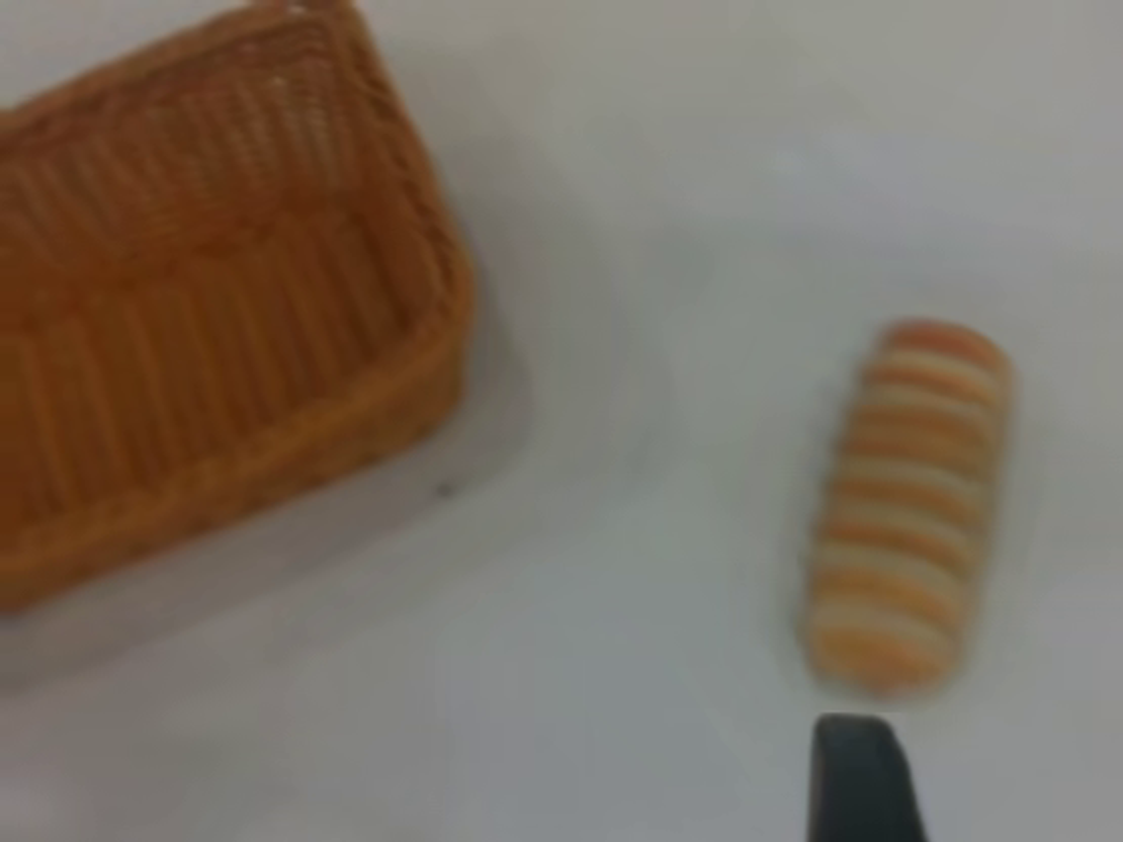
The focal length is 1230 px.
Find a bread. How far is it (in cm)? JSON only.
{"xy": [911, 507], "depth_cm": 43.5}
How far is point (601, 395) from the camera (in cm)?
52.7
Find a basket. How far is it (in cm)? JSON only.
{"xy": [205, 304], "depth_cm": 55.3}
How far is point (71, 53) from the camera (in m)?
0.643
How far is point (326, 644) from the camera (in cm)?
49.2
